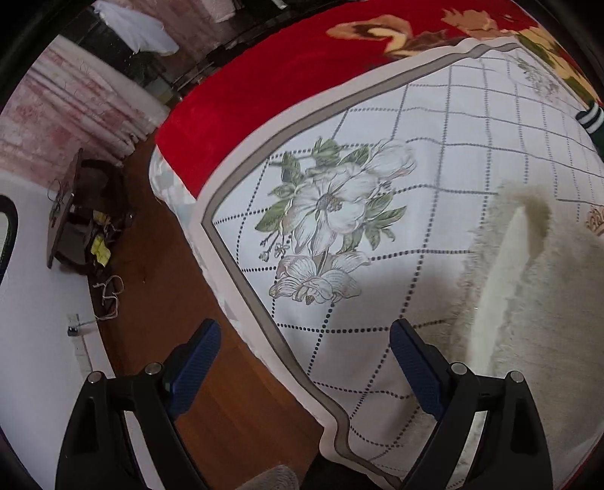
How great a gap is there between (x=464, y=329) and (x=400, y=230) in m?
0.093

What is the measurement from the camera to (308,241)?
19.4 cm

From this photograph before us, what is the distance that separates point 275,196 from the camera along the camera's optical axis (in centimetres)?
21.1

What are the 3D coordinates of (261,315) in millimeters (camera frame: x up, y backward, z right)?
(-58, -211, -41)

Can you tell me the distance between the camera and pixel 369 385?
16.0cm

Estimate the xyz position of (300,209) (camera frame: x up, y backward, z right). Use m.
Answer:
(0.040, -0.200, -0.004)

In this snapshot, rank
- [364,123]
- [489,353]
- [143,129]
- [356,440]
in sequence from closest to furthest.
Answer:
[489,353], [356,440], [364,123], [143,129]

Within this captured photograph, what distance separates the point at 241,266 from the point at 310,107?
18.8 centimetres

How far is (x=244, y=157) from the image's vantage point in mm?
229

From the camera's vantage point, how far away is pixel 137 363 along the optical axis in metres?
0.859

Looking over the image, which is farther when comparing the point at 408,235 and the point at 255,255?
the point at 255,255

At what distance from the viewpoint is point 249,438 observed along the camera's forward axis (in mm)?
647

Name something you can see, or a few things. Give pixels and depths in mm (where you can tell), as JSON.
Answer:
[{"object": "large printed flower", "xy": [328, 210], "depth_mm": 190}, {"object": "small dark stand", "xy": [71, 210]}]

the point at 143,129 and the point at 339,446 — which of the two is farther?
the point at 143,129

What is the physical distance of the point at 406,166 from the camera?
0.170 metres

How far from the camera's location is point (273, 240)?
20.7 cm

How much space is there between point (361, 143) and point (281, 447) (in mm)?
910

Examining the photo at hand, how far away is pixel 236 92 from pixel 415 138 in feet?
0.805
